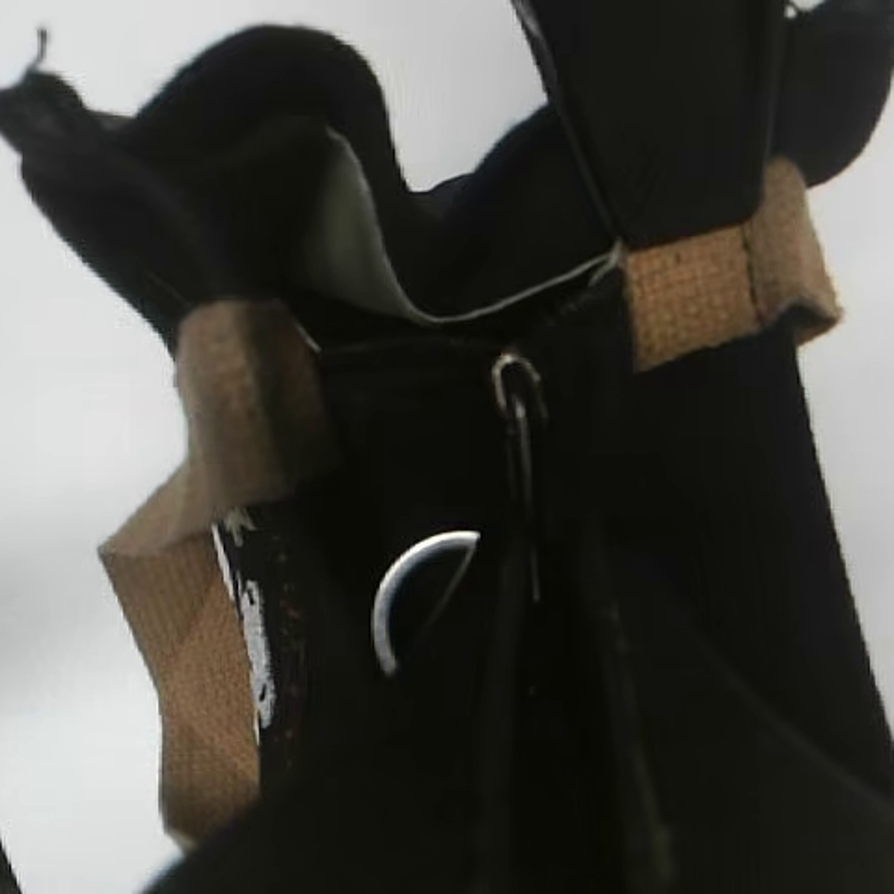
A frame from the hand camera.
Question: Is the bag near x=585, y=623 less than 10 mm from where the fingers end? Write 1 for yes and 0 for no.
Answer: 0

